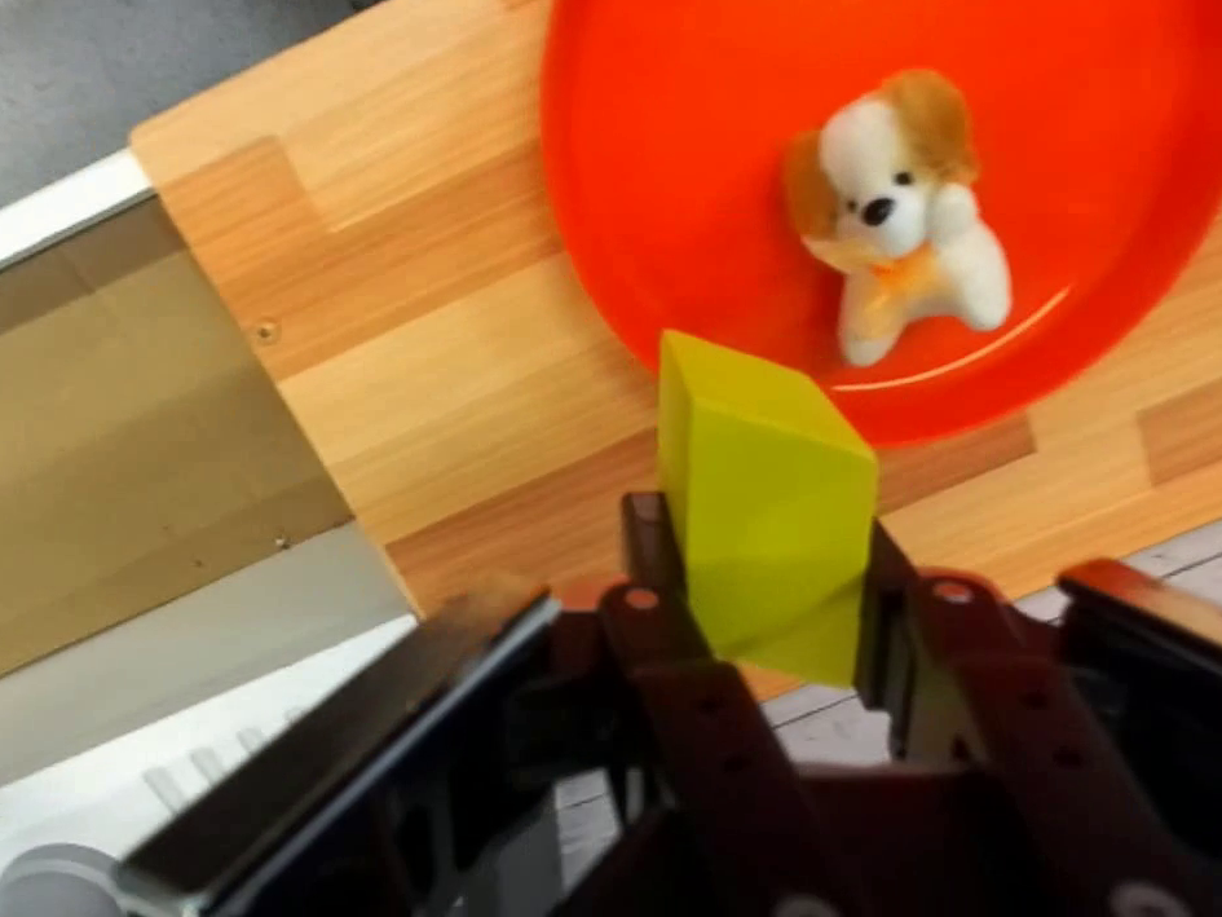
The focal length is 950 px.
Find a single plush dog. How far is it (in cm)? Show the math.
Location: (904, 230)
Edges: (860, 96), (925, 320)
Apparent size = sqrt((925 - 860)**2 + (320 - 96)**2) = 233 px
Real size ~ 5.9 cm
Distance = focal length * real size / apparent size = 950 * 5.9 / 233 = 24.1 cm
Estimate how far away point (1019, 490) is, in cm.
30.1
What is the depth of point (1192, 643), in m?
0.111
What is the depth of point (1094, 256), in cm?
27.4
